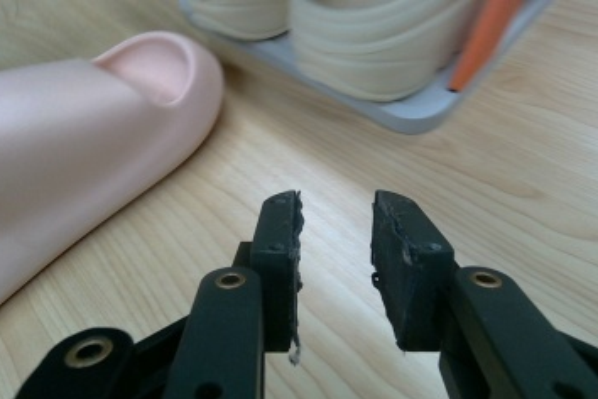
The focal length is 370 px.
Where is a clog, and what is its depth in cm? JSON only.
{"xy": [374, 46], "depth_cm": 17.3}
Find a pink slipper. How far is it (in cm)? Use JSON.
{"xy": [71, 131], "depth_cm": 17.3}
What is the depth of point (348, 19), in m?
0.170
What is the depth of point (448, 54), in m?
0.198
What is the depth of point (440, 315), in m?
0.078
